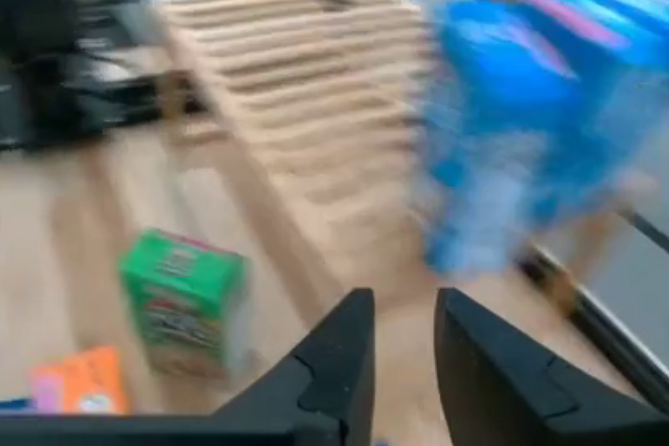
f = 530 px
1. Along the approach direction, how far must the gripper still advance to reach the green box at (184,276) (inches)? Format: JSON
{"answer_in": 8}
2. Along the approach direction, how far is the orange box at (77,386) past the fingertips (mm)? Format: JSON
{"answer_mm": 127}
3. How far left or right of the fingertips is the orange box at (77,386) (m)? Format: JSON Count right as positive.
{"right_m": -0.16}
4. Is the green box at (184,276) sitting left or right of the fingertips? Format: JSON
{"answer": "left"}
